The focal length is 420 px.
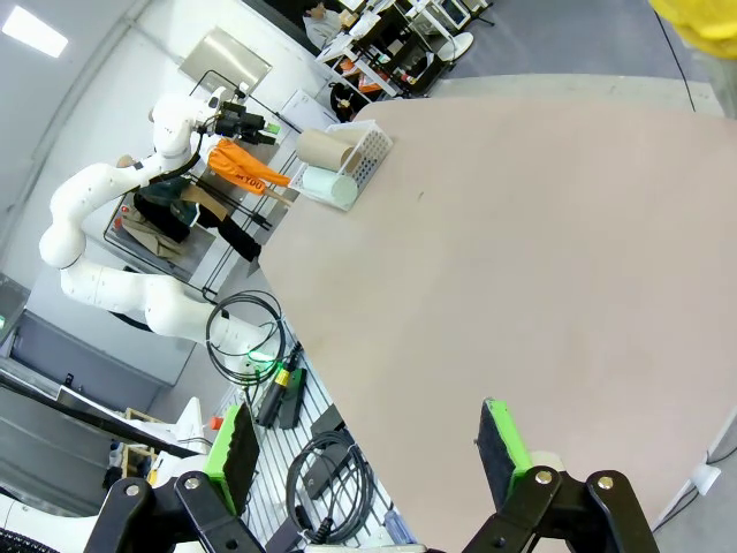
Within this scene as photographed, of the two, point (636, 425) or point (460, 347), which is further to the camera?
point (460, 347)

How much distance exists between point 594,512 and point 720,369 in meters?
0.293

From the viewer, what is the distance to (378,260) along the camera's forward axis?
2.386 feet

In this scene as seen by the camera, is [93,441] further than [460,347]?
Yes

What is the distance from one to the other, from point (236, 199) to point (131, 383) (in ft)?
8.564

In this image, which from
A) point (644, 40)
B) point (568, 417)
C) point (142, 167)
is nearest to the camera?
point (568, 417)

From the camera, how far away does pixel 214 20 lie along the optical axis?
3.444m

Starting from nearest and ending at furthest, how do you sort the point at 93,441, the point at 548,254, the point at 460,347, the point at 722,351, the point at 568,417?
the point at 722,351 → the point at 568,417 → the point at 548,254 → the point at 460,347 → the point at 93,441

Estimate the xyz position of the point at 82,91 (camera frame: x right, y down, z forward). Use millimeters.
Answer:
(-2896, -2001, 3143)

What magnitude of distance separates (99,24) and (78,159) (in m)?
1.398

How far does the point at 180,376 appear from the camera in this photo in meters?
4.402

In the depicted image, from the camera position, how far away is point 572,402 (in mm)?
359

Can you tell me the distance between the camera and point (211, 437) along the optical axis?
1162mm

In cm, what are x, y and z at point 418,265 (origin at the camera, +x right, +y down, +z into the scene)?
(7.3, -3.9, 64.1)

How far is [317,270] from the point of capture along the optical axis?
2.928 feet

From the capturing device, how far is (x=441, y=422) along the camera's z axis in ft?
1.535

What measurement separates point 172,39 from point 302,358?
3.995 meters

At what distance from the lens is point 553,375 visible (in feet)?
1.279

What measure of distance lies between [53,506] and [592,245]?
336.8 centimetres

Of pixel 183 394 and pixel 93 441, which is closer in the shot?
pixel 93 441

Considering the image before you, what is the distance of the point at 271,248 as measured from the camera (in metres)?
1.192

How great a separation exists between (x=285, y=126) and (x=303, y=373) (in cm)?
368.4

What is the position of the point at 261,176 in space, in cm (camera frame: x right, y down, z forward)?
(-98.9, -103.6, 362.4)
